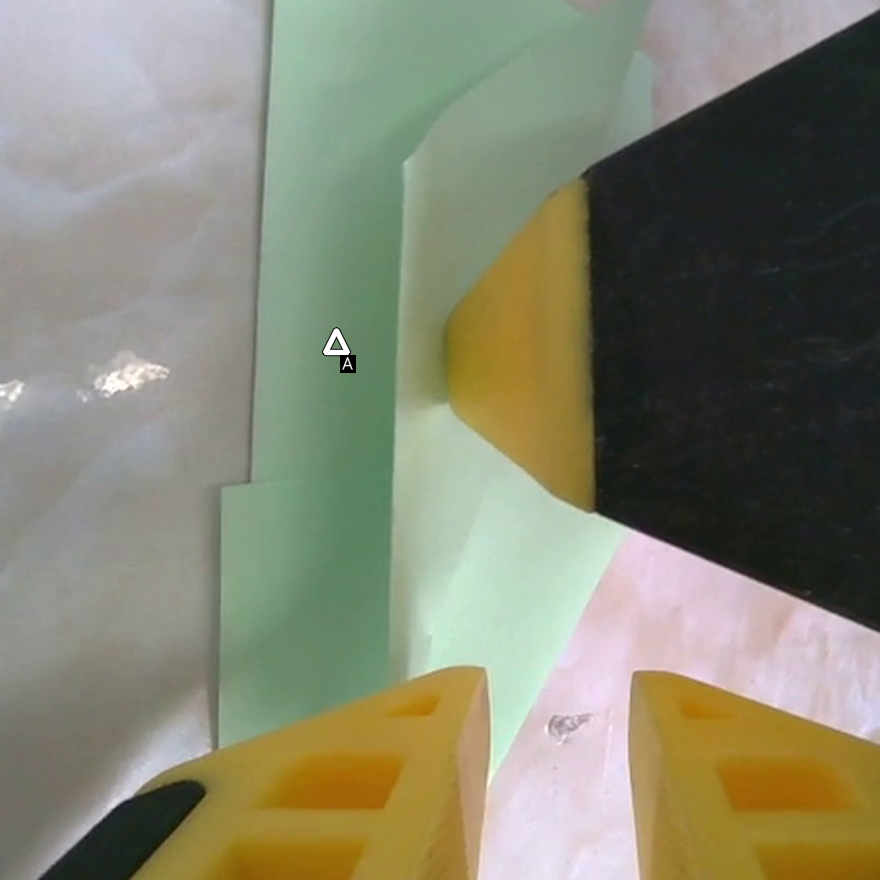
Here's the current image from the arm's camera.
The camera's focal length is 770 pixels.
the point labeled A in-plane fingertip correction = left by 3.4 centimetres, up by 3.3 centimetres
